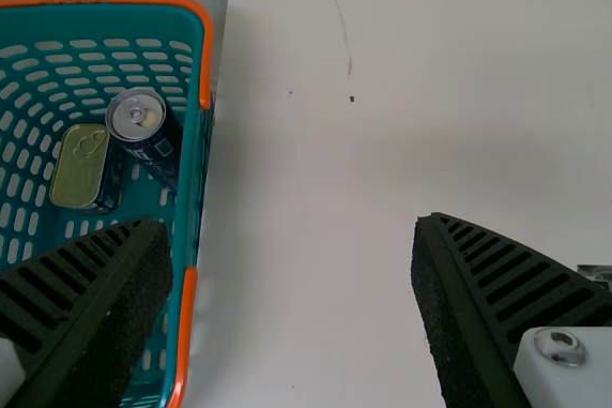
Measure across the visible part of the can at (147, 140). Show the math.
Actual span ≈ 5.2 cm
Edge pixels: (133, 155), (173, 115)
Apparent span = √((173 − 133)² + (155 − 115)²) = 57 px
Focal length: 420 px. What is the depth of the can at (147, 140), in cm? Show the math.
Distance from the camera = focal length × actual span ÷ apparent span = 420 × 5.2 ÷ 57 = 38.3 cm
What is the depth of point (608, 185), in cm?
36.6
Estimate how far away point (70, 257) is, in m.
0.094
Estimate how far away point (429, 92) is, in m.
0.395
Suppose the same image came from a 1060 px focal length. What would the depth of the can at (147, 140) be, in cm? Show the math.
Distance from the camera = focal length × actual span ÷ apparent span = 1060 × 5.2 ÷ 57 = 96.7 cm
